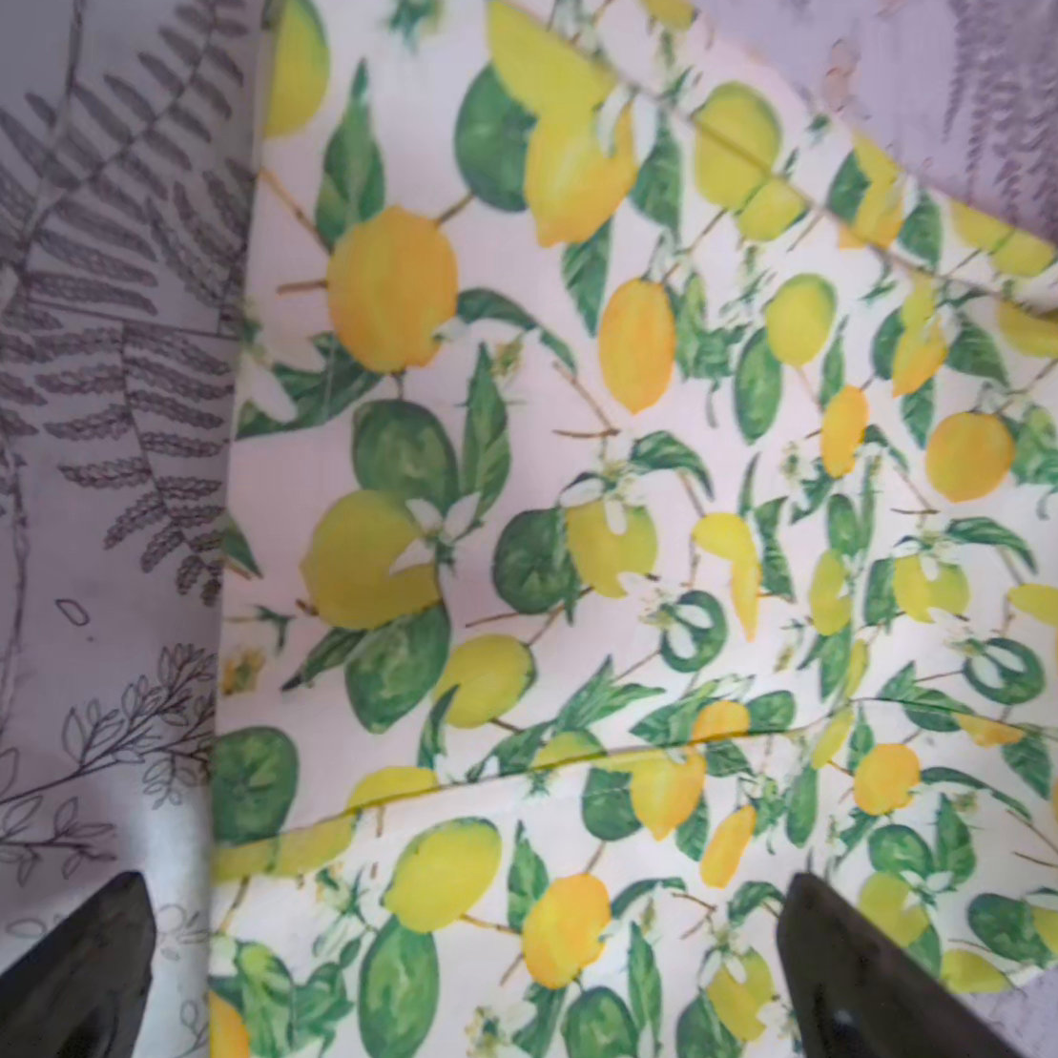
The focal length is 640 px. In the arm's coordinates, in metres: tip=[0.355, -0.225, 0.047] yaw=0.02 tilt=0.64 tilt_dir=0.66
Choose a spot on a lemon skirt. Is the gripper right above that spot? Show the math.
Lemon skirt: at (778, 534)
Going straight down, the gripper lands at: (386, 823)
Gap right in the image ≈ 0.107 m
Gap up in the image ≈ 0.046 m
Image right, in the arm's axes = (cos(yaw), sin(yaw)) = (cos(0.02), sin(0.02)) = (1.000, 0.020)
Image up, in the arm's axes = (-sin(yaw), cos(yaw)) = (-0.020, 1.000)
Move = gap right · image right + gap up · image up = 0.107 · (1.000, 0.020) + 0.046 · (-0.020, 1.000) = (0.106, 0.048) m
Target = tip + move = (0.355, -0.225) + (0.106, 0.048) = (0.461, -0.177) m
Distance to move = √(0.106² + 0.048²) = 0.116 m
Lined up (within 0.02 m)? 0.116 ≥ 0.02, so no
